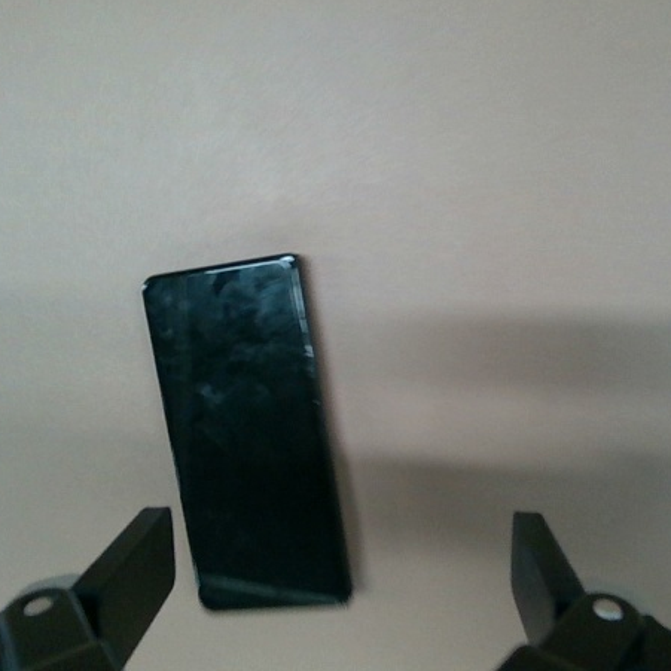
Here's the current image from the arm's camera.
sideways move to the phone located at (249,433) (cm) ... 4.9 left
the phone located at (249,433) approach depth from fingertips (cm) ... 9.4
